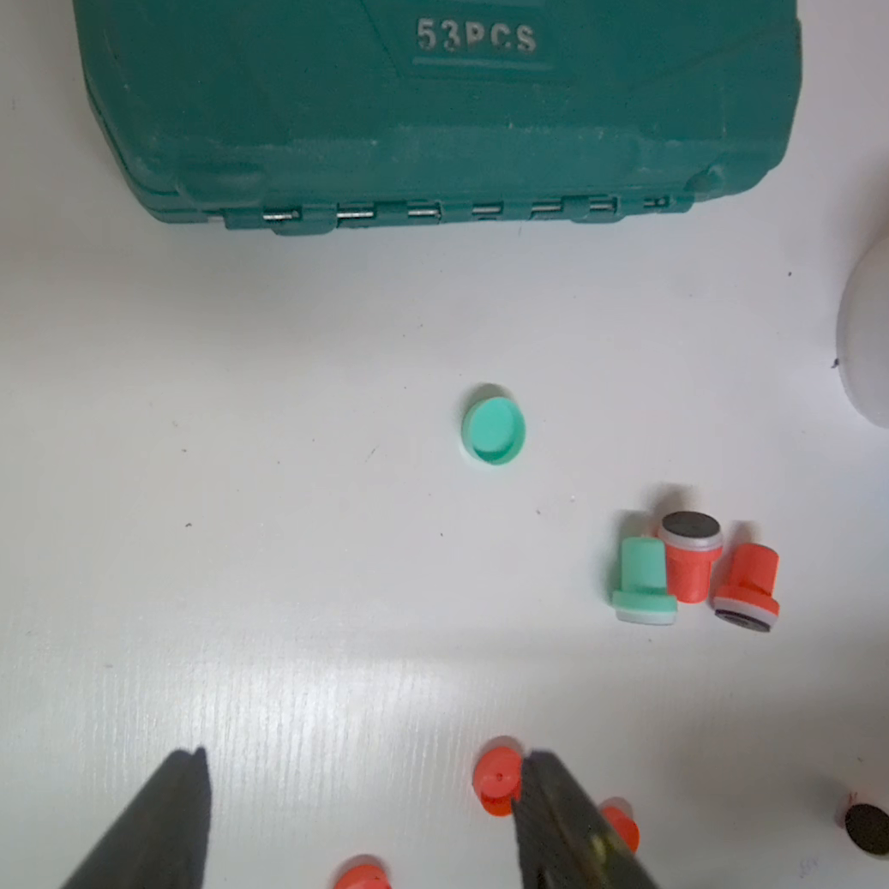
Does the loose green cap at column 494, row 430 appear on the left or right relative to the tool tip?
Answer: Right.
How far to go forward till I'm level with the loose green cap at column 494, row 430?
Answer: 16 centimeters.
